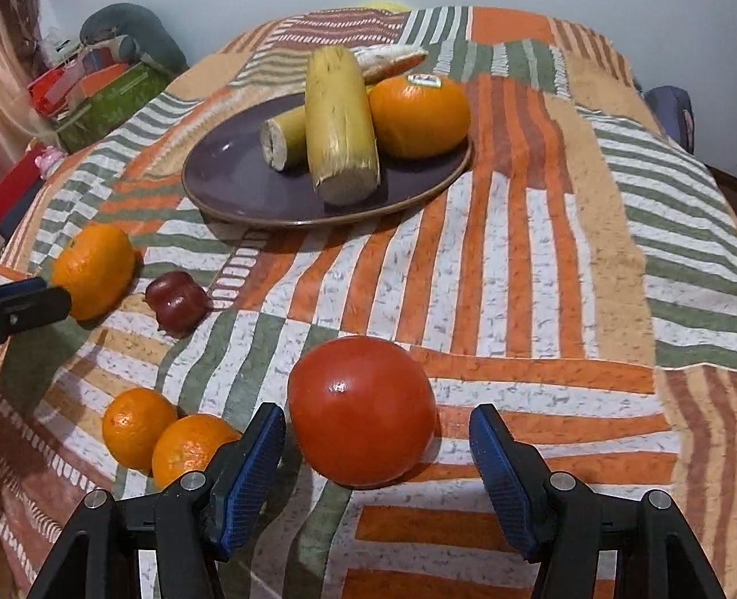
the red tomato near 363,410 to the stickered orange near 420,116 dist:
0.159 meters
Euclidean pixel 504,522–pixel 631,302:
0.126 meters
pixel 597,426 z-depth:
0.111 meters
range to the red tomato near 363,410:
0.094 meters
